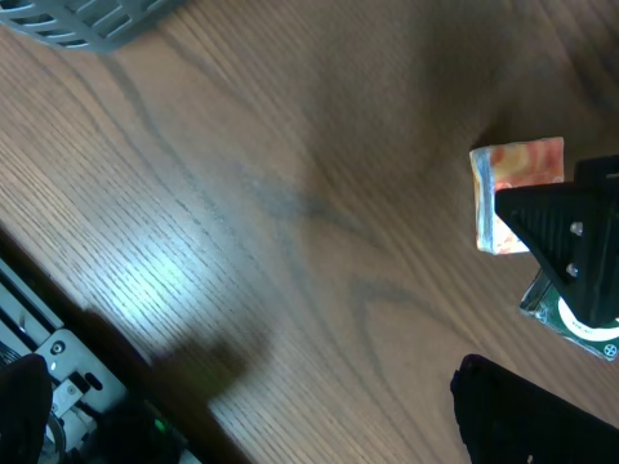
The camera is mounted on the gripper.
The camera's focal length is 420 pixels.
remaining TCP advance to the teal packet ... 0.171m
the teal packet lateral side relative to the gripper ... right
